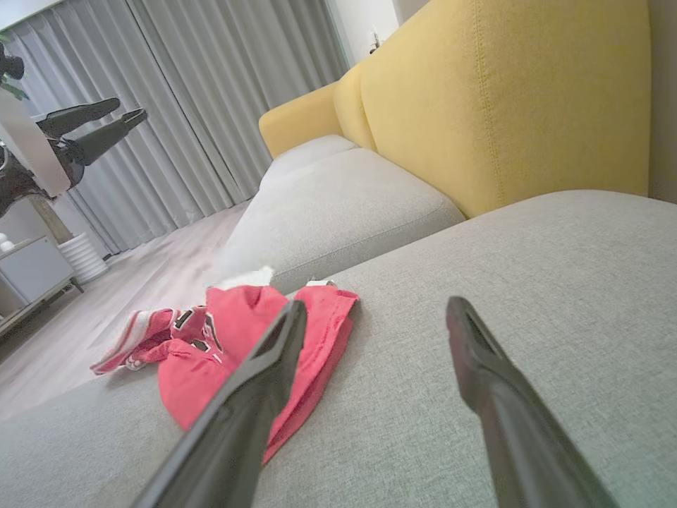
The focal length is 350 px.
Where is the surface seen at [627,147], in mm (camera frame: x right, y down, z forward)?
(476, -178, 535)

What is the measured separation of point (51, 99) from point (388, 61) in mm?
3524

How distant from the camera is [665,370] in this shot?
184mm

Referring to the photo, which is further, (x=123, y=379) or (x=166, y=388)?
(x=123, y=379)

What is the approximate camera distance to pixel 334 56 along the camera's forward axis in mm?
3292

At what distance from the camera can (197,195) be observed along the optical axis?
357.6 centimetres

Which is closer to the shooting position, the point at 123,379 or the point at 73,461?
the point at 73,461

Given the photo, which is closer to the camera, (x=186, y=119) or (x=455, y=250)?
(x=455, y=250)

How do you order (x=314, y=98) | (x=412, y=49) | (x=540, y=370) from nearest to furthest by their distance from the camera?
(x=540, y=370) → (x=412, y=49) → (x=314, y=98)

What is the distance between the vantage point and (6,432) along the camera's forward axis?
0.42 metres

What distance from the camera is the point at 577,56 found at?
18.86 inches

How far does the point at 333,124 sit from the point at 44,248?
86.15 inches

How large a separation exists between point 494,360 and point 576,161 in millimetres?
598

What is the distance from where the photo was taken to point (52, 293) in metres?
2.46

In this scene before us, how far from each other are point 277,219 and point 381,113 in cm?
58.8

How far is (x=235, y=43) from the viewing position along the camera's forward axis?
3.20 metres

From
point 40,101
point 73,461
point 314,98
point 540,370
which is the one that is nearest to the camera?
point 540,370

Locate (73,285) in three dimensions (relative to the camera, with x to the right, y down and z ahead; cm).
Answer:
(-212.8, 25.9, 295.5)

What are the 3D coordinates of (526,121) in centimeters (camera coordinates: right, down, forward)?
(28.3, -20.1, 51.3)

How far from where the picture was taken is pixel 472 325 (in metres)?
0.09

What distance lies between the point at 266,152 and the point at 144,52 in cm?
123.3

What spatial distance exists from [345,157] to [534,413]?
137.7cm

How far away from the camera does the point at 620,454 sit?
0.516 ft
